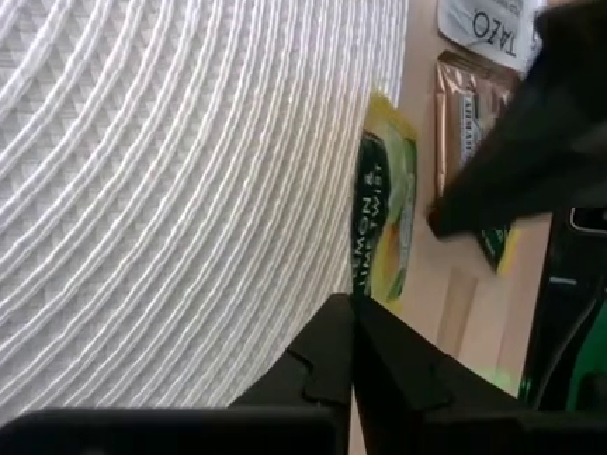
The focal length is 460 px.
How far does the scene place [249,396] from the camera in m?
0.060

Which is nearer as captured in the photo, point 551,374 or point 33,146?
point 33,146

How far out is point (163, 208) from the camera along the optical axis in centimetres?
9.3

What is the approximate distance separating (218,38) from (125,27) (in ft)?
0.069

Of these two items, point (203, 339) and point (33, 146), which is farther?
point (203, 339)

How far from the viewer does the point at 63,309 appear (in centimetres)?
8.1

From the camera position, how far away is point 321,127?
0.125m

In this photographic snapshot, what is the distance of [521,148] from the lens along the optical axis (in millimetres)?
133

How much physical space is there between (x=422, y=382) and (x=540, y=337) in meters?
0.274

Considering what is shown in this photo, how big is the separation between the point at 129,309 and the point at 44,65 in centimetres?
4.6

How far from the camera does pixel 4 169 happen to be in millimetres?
73

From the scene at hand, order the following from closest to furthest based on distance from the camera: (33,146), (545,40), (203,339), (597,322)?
(33,146) → (203,339) → (545,40) → (597,322)

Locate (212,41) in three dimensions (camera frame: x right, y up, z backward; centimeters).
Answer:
(-1.9, 4.0, -9.8)

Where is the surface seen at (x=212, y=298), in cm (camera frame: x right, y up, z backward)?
(-2.1, -1.6, -10.4)

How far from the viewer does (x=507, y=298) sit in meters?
0.248

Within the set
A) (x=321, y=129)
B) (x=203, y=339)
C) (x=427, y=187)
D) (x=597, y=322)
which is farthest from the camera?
(x=597, y=322)

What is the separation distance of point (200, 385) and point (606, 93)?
0.125 metres

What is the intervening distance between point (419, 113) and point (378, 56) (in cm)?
3.0

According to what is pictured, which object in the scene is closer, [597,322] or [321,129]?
[321,129]

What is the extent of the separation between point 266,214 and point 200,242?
2.0 cm

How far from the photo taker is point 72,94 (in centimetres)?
8.0

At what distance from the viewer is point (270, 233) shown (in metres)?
0.115

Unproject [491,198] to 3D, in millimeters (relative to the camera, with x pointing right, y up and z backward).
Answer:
(58, 9, -140)
